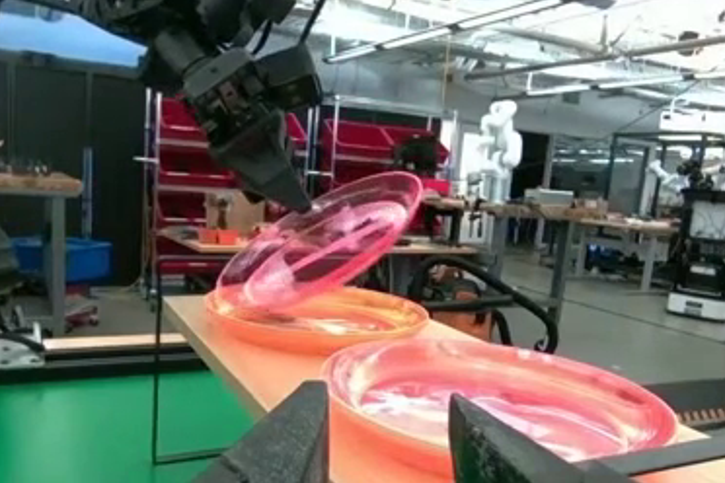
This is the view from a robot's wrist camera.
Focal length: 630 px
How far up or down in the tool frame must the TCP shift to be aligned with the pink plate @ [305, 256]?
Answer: 8.3 cm down.
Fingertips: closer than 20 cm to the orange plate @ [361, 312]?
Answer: No.
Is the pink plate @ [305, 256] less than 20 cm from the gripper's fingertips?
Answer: No.
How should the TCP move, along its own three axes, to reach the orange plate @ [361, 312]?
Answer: 2.0 cm right, then 12.7 cm down, then 35.4 cm forward.
